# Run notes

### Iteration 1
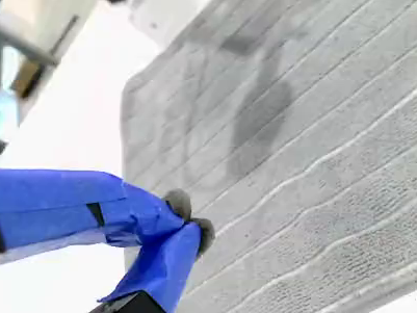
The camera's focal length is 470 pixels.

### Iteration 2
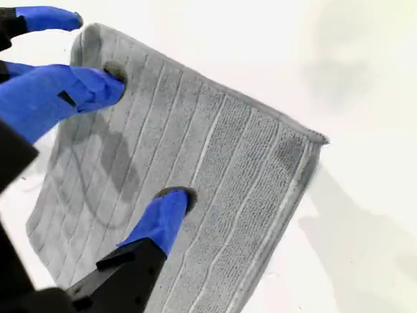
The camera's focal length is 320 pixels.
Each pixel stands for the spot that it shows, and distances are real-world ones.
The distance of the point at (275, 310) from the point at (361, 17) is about 17.2 cm.
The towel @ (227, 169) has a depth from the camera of 22.2 cm.
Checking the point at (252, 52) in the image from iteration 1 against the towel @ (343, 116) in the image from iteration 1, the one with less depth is the towel @ (343, 116) in the image from iteration 1.
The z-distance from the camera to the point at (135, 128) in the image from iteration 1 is 38.3 cm.
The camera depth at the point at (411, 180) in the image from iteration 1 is 19.2 cm.
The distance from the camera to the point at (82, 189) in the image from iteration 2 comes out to 33.7 cm.
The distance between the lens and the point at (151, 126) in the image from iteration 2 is 27.2 cm.
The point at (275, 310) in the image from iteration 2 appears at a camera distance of 19.8 cm.
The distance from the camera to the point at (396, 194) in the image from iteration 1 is 19.5 cm.
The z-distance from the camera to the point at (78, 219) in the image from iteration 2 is 33.9 cm.
